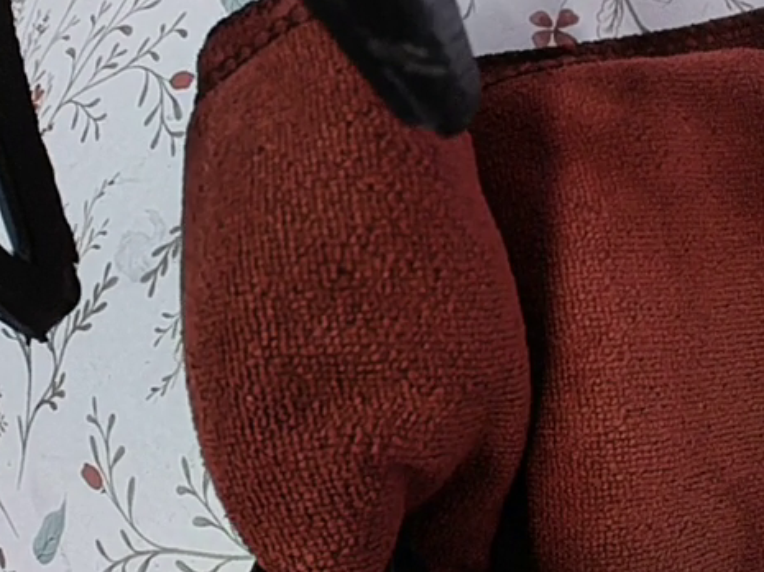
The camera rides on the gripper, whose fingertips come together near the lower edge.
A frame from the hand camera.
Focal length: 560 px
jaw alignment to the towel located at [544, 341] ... 1.3 inches to the right; 1.5 inches up
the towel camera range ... 3.4 inches
